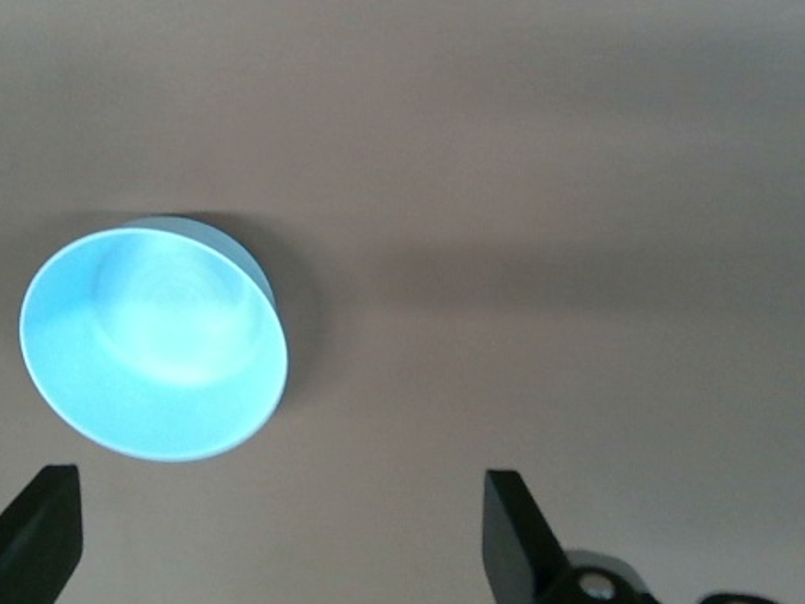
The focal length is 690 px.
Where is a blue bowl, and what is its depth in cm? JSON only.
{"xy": [156, 339], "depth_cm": 34.7}
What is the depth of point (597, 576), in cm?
10.6
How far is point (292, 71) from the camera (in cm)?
29.2
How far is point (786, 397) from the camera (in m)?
0.340
